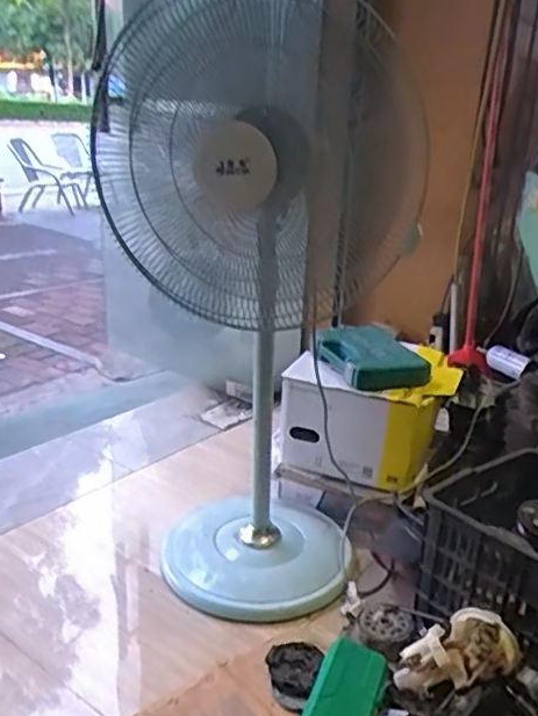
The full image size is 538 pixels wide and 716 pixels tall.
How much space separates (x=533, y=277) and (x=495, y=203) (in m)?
0.26

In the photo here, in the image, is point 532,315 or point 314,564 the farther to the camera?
point 532,315

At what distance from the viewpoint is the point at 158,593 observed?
1279 mm

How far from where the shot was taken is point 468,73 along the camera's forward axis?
1.75 meters

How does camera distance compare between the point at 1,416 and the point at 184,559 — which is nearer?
the point at 184,559

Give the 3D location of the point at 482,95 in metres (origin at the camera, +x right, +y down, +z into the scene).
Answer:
(0.561, -0.688, 1.739)

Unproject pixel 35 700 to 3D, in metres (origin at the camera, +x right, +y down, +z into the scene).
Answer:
(-0.350, 0.515, 1.001)

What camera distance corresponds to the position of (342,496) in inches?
58.05

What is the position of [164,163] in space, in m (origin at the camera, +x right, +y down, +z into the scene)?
(-0.164, -0.307, 1.068)

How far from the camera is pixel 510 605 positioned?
3.420 ft

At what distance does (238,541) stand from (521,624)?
1.866ft

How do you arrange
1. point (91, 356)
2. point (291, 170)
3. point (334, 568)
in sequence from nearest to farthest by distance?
point (291, 170), point (334, 568), point (91, 356)

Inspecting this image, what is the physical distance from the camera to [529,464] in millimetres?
1279

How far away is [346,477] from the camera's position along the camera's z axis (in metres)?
1.44

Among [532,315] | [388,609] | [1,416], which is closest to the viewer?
[388,609]

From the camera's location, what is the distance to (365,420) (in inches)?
54.60

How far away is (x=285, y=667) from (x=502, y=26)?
159.0 cm

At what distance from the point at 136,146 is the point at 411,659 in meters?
0.88

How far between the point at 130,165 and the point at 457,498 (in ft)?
2.58

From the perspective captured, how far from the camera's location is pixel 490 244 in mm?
1846

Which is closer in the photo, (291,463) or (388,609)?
(388,609)

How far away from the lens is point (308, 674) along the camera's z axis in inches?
41.99

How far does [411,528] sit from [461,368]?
46.9 cm
